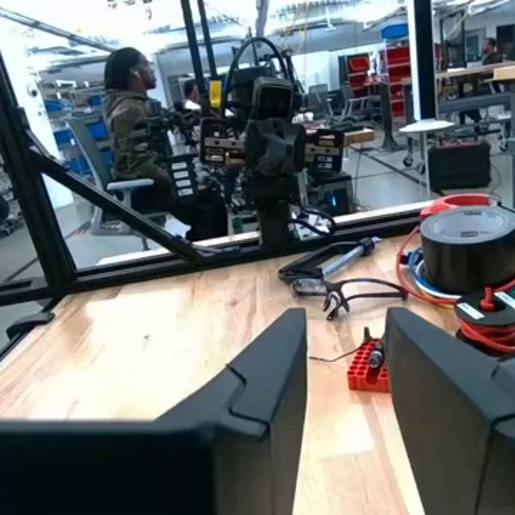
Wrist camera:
- What's the sideways correction so the jaws line up with the red pegged block at (366, 379)?
- 46 mm to the right
- how far do the fingers have to go forward to get to the red pegged block at (366, 379)
- 235 mm
